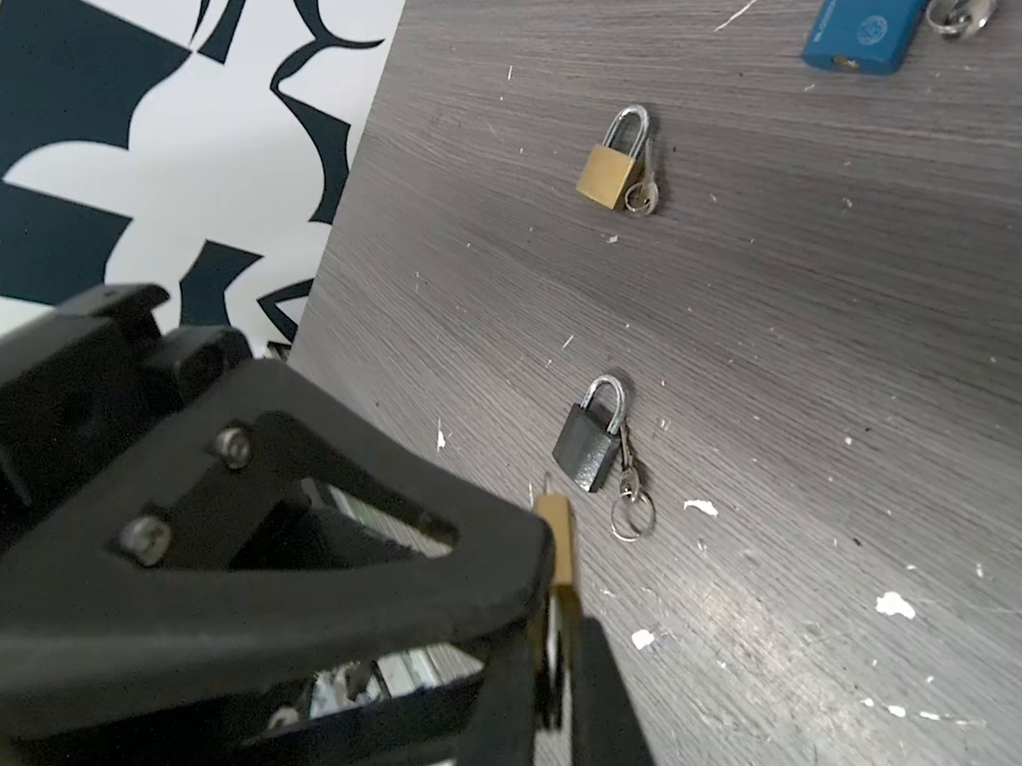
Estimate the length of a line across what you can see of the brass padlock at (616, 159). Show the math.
Real size ≈ 5.6 cm
Opposite edges: (595, 201), (643, 106)
Size in the image = √((643 − 595)² + (201 − 106)²) = 106 px
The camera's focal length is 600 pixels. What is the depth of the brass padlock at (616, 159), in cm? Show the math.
Depth = focal length × real size / size in the image = 600 × 5.6 / 106 = 31.7 cm
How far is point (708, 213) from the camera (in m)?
0.276
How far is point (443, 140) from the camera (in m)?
0.487
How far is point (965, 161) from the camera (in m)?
0.202
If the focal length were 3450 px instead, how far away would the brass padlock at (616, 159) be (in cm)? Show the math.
Depth = focal length × real size / size in the image = 3450 × 5.6 / 106 = 182.3 cm
